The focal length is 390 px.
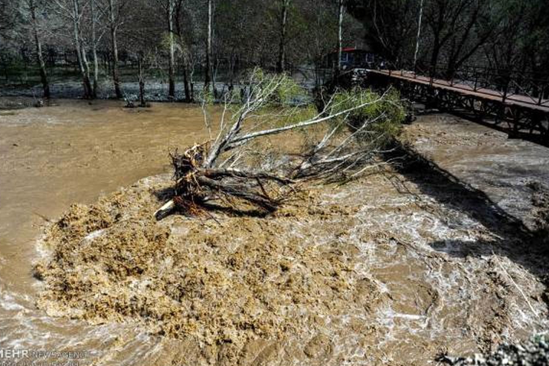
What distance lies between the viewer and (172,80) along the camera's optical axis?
100 feet

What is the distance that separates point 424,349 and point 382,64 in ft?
97.8

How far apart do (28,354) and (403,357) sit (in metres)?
6.39

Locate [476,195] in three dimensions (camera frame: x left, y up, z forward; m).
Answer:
(-7.00, -0.43, 13.37)

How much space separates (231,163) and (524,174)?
11486mm

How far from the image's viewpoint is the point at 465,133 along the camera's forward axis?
21.9 m

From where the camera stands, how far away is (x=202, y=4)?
135ft

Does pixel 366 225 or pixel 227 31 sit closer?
pixel 366 225

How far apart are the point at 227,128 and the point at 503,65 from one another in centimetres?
2945

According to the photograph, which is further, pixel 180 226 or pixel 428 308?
pixel 180 226

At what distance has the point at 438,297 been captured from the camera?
8.21m

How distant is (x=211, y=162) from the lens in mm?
12685

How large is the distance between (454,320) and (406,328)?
1.04 m

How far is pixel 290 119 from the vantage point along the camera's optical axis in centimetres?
1674

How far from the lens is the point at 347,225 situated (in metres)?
11.1

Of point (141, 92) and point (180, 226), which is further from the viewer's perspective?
point (141, 92)

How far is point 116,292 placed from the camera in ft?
26.3

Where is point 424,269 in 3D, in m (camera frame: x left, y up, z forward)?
(-3.56, -2.05, 9.13)

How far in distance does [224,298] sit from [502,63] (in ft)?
122

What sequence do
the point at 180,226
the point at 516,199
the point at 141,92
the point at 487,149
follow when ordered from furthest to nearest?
the point at 141,92, the point at 487,149, the point at 516,199, the point at 180,226

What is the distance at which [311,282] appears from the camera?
28.0ft

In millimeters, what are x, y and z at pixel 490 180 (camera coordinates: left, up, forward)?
(-8200, 81, 14680)

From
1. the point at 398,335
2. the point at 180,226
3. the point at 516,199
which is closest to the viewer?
the point at 398,335
